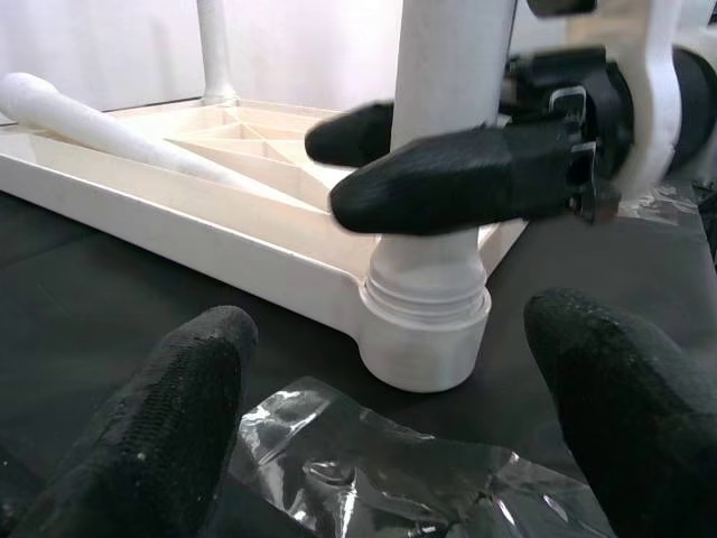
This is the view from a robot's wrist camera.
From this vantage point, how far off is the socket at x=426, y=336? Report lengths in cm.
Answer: 18.6
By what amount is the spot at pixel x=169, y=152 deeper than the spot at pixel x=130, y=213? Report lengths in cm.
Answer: 6.7
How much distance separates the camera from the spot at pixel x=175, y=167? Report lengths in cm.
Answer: 34.6
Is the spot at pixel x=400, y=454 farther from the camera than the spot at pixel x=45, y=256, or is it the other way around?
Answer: spot at pixel x=45, y=256
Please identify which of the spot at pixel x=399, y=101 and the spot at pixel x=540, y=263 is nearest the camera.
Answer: spot at pixel x=399, y=101
